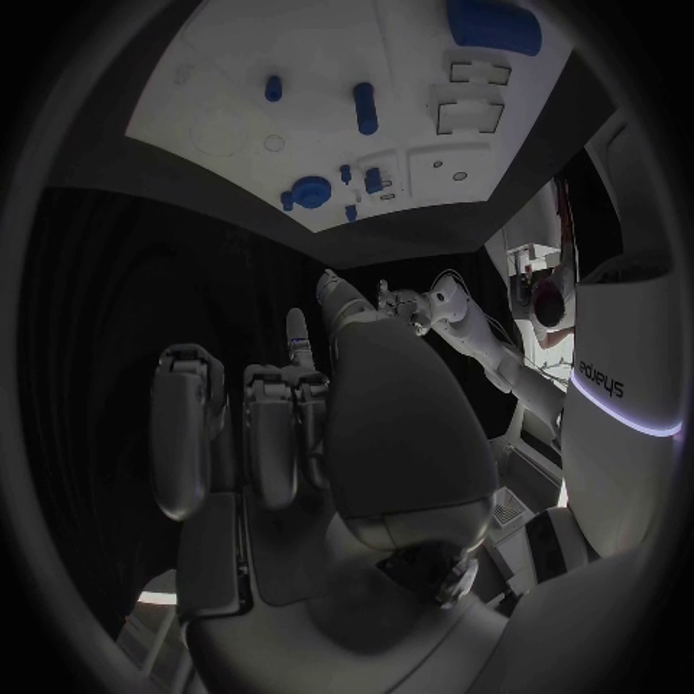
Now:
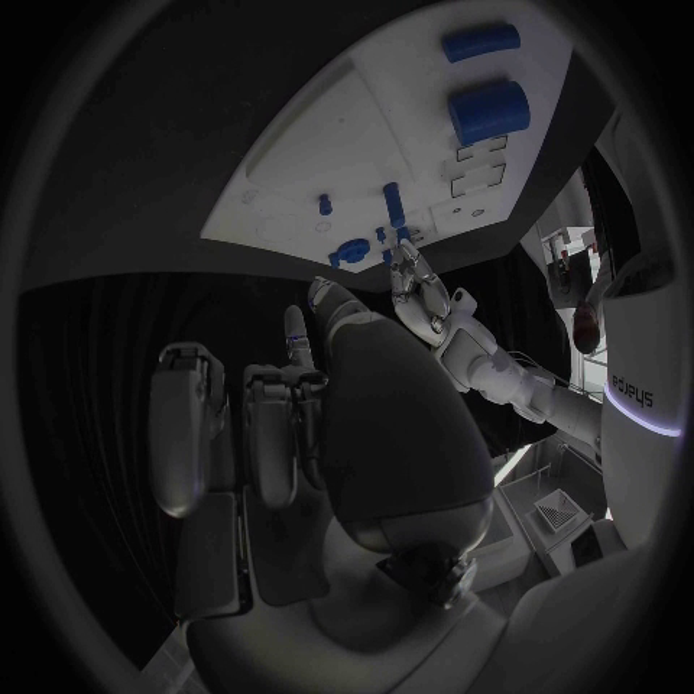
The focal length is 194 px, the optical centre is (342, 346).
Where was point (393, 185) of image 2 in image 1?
[368, 89]
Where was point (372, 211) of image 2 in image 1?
[337, 130]
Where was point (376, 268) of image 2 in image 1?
[338, 230]
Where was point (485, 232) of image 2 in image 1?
[461, 212]
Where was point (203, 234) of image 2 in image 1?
[128, 131]
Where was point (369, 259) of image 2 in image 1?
[329, 213]
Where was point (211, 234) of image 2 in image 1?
[138, 132]
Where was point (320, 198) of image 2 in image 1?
[269, 79]
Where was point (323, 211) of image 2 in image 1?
[269, 95]
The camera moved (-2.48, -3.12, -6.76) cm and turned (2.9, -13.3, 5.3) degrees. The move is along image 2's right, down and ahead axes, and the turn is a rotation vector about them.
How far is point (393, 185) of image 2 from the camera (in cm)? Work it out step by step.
Same point in image 1: (368, 89)
Lens distortion: too large to triangulate
Estimated depth ≈ 17.3 cm
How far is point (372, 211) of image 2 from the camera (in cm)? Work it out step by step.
Same point in image 1: (337, 130)
Lens distortion: too large to triangulate
Estimated depth ≈ 22.8 cm
